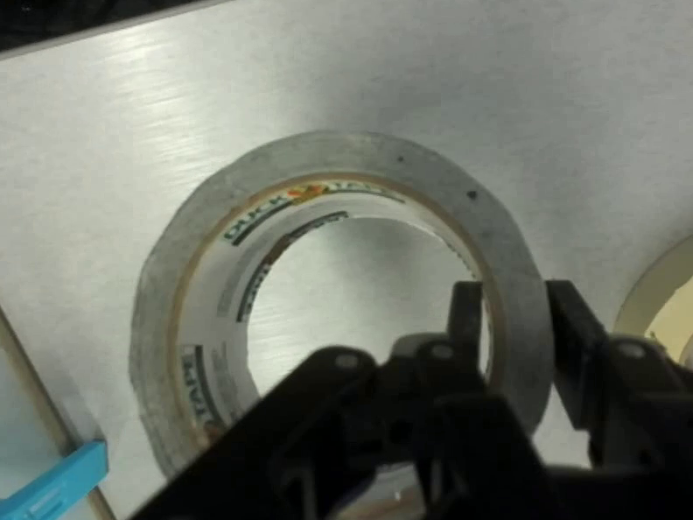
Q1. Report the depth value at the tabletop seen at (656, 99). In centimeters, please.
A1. The tabletop seen at (656, 99) has a depth from the camera of 23.1 centimeters.

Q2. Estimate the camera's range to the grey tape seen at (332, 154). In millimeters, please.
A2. The camera is separated from the grey tape seen at (332, 154) by 146 millimeters.

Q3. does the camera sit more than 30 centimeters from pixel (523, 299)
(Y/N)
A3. N

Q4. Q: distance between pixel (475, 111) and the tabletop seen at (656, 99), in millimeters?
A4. The 3D distance between pixel (475, 111) and the tabletop seen at (656, 99) comes to 67 millimeters.

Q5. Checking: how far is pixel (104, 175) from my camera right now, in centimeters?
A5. Measured from the camera, pixel (104, 175) is 26.3 centimeters away.

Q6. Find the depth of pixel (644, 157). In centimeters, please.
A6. Pixel (644, 157) is at a depth of 24.0 centimeters.

